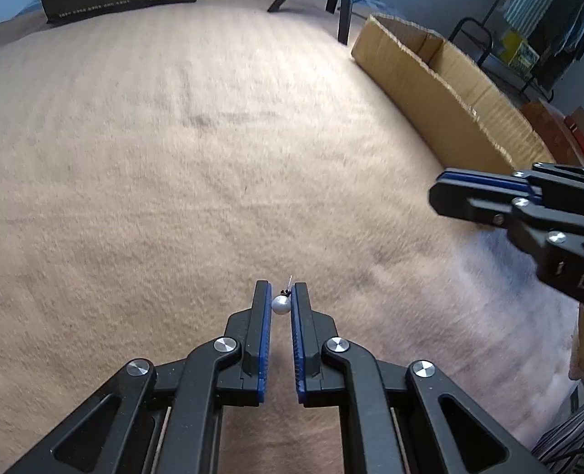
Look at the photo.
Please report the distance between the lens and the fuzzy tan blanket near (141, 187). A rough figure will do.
Somewhere near 15 centimeters.
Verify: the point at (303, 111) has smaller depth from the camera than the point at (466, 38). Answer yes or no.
Yes
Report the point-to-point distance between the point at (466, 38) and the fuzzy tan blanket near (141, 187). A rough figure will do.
Approximately 251 centimeters.
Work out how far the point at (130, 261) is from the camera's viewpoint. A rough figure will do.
Somewhere near 13 centimeters.
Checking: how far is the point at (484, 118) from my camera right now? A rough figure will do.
Maybe 29 centimeters.
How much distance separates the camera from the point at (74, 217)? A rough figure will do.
I'd estimate 13 centimeters.
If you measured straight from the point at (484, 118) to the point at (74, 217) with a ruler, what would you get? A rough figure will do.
45 centimeters
